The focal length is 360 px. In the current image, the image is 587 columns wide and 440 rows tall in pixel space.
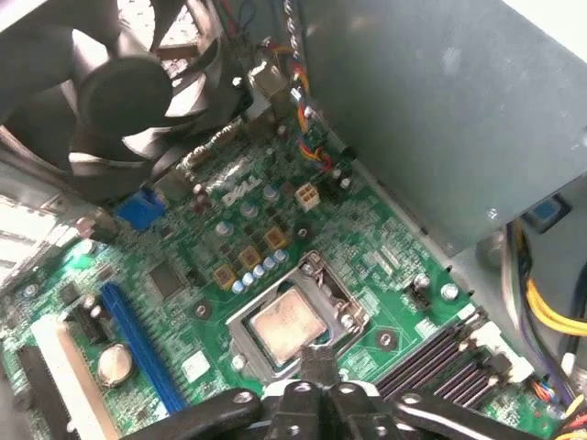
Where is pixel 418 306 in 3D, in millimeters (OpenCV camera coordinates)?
(68, 44, 197)

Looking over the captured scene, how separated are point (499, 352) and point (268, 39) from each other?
0.660ft

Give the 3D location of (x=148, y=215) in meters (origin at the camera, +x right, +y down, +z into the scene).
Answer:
(-0.091, -0.006, 0.226)

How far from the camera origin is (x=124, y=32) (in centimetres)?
13.1

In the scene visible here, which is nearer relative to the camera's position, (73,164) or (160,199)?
(73,164)

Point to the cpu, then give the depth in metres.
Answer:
[286,327], 0.199 metres

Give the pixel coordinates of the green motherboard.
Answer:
(386, 247)

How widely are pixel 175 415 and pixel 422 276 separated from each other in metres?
0.141

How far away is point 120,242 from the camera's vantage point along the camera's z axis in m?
0.232

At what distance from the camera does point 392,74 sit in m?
0.135

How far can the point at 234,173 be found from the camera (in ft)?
0.763

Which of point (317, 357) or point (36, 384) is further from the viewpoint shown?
point (36, 384)

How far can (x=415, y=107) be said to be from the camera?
13.6 cm

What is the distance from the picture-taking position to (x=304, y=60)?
0.201 meters

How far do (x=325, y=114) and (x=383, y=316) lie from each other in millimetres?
129

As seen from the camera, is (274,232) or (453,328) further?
(274,232)

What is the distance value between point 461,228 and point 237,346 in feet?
0.438

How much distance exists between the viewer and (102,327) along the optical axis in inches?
8.45

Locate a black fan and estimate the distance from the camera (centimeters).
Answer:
[120, 82], 13.0 centimeters

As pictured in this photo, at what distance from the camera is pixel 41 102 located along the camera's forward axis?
0.127 m
